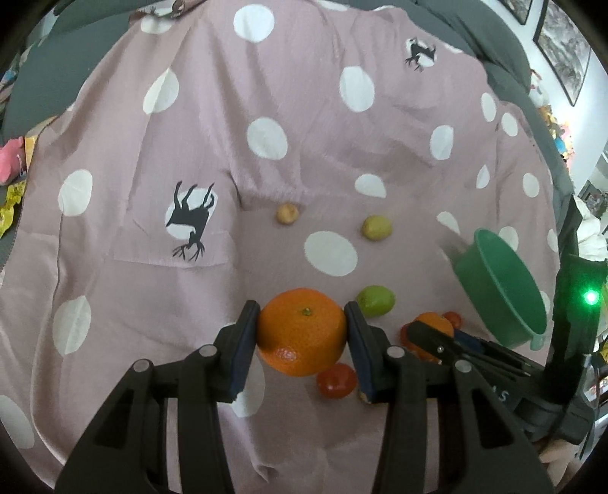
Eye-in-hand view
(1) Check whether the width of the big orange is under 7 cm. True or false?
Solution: true
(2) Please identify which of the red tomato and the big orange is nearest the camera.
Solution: the big orange
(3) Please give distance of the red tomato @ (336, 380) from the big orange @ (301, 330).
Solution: 9.5 cm
